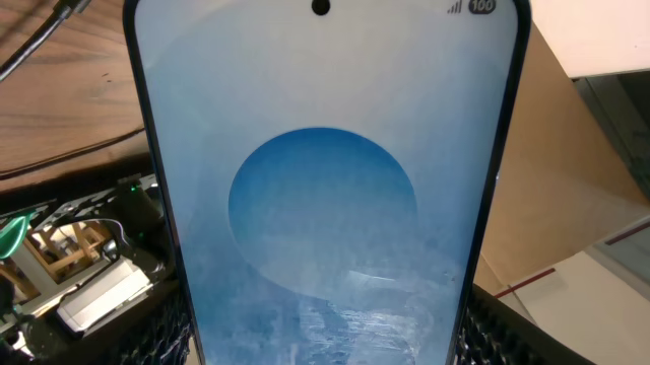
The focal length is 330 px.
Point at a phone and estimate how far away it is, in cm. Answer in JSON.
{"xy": [328, 104], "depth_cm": 7.0}
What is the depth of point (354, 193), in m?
0.077
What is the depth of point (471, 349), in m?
0.084
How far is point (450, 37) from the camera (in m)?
0.064
